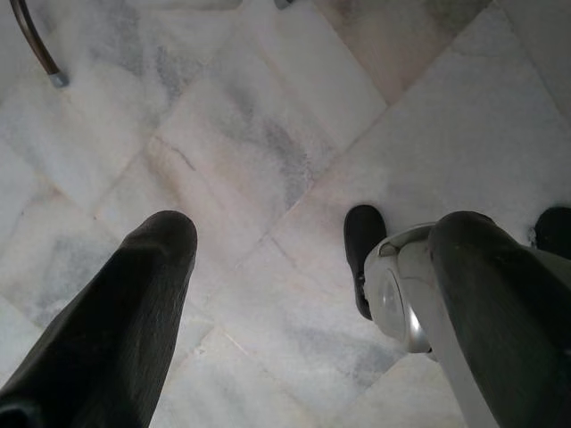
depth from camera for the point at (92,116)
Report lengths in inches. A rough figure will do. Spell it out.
twenty-five inches

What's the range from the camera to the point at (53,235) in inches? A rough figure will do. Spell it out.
twenty-seven inches

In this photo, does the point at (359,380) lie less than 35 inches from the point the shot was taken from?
yes

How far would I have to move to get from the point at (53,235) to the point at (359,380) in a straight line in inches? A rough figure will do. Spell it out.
twenty-five inches

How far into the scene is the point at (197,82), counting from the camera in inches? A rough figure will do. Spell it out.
twenty-five inches

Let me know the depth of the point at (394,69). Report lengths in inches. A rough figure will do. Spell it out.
twenty-three inches

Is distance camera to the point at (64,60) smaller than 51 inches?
yes

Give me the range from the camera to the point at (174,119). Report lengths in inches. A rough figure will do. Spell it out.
twenty-five inches

